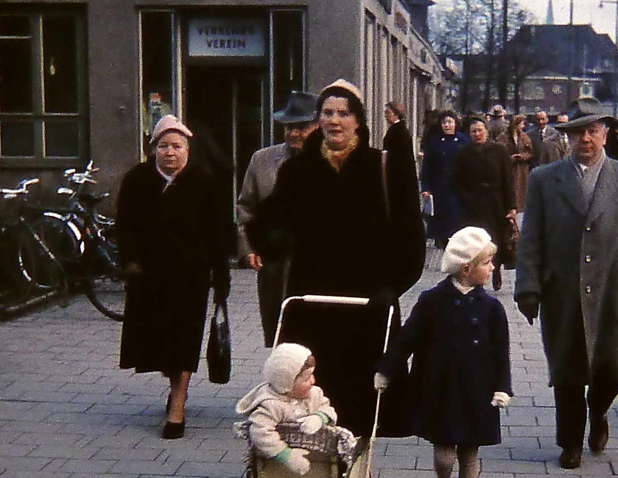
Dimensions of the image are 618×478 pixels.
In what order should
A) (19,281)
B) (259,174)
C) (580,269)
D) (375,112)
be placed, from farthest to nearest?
(375,112) > (19,281) > (259,174) > (580,269)

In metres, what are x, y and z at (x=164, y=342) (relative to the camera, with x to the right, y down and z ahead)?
(-0.87, 0.62, 7.40)

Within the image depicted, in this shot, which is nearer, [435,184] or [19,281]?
[19,281]

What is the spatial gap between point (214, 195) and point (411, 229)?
2.40 metres

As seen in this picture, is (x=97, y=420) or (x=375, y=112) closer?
(x=97, y=420)

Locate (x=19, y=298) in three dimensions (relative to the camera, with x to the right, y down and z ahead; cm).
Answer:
(-282, 58, 1200)

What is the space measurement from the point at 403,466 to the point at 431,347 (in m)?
1.50

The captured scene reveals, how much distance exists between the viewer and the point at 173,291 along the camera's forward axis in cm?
745

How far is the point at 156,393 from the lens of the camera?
334 inches

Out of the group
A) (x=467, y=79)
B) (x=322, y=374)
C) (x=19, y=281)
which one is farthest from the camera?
(x=467, y=79)

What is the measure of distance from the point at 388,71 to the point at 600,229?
17.2 meters

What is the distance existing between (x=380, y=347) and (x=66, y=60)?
37.8 ft

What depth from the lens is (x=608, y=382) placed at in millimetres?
6667

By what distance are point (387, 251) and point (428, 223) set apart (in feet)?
34.8

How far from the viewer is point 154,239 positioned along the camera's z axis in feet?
24.5

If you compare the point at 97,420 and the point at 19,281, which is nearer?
the point at 97,420

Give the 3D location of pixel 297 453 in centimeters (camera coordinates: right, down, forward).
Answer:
(-5, 86, 492)

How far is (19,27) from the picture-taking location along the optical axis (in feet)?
52.7

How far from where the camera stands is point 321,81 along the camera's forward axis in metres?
15.5

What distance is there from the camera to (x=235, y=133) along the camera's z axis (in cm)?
1616

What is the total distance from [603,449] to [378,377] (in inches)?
87.5

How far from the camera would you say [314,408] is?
5.02 meters

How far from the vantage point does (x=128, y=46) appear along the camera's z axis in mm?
15682
